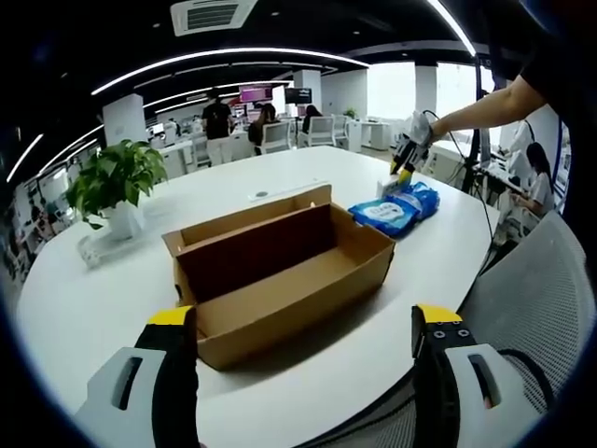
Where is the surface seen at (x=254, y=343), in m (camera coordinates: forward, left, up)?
(0.185, 0.057, -0.136)

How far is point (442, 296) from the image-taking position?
0.261m

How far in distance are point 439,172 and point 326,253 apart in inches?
122.00

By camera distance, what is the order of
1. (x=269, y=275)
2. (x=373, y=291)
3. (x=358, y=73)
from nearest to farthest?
(x=373, y=291) < (x=269, y=275) < (x=358, y=73)

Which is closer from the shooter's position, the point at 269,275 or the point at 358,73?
the point at 269,275

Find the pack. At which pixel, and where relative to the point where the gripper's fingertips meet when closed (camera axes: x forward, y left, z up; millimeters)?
(397, 208), offset (323, -231, 84)

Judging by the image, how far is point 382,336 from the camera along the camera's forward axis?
0.733ft

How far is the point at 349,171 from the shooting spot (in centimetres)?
81.0

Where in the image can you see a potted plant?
[114,187]

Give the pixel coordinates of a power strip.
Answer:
(93, 250)

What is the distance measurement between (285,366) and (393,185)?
1.618ft

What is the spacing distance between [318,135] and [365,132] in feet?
7.127

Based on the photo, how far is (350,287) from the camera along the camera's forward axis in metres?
0.232

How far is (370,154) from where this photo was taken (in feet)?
13.942

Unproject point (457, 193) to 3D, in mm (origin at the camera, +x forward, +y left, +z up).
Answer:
(607, -607, 114)

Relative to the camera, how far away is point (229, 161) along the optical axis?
276.3 cm

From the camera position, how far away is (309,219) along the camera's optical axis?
1.156 feet

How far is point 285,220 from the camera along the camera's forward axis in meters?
0.328

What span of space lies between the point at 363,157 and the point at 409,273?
843 mm

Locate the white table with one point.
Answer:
(84, 308)

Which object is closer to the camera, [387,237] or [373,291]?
[387,237]
